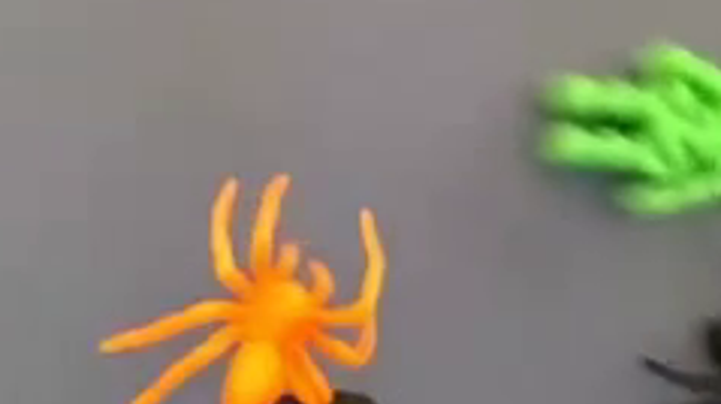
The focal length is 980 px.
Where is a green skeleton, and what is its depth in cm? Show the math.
Location: (710, 146)
Opposite edges: (698, 55), (698, 206)
Apparent size = 206 − 55 = 151 px
Real size ≈ 1.9 cm
Depth = focal length × real size ÷ apparent size = 980 × 1.9 ÷ 151 = 12.3 cm
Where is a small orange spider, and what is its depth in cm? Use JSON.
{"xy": [276, 321], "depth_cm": 12.5}
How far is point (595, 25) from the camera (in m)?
0.128
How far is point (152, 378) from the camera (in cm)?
13.3
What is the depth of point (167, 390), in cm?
13.2
